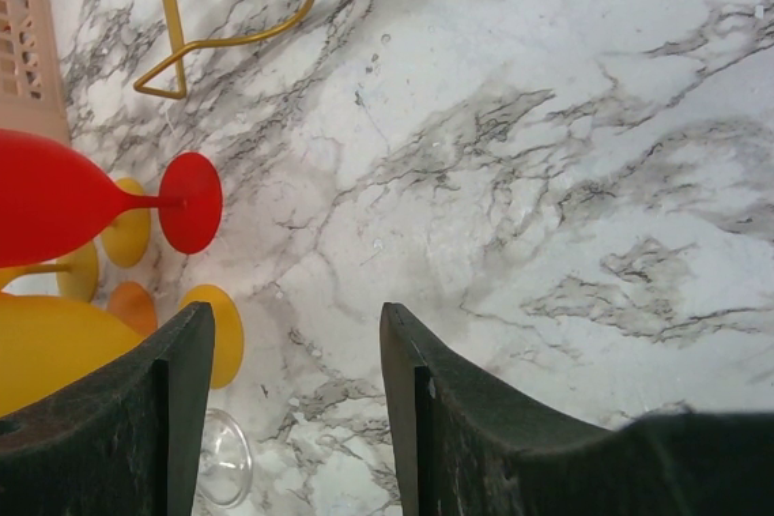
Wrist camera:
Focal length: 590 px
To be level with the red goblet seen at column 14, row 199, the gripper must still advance 5.2 in.
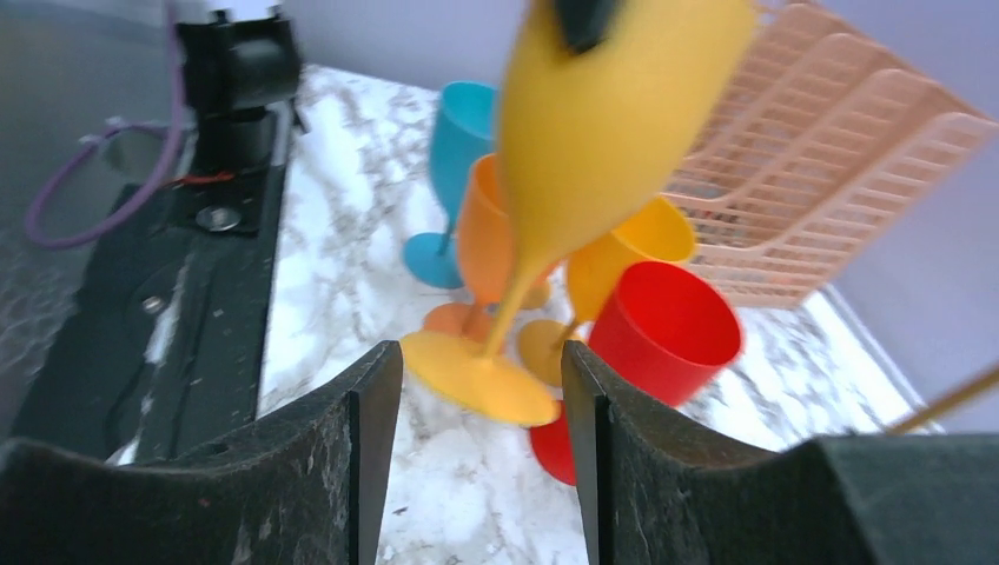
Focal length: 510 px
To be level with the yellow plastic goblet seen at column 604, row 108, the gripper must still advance 2.6 in.
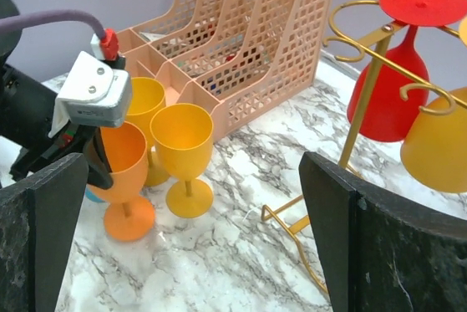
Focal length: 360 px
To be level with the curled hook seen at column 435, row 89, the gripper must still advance 3.9 in.
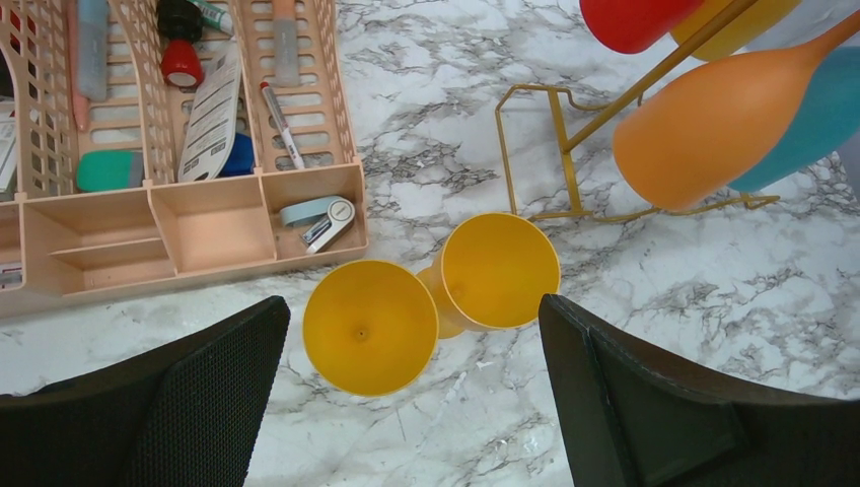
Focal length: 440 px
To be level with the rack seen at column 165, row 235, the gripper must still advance 5.9 in.
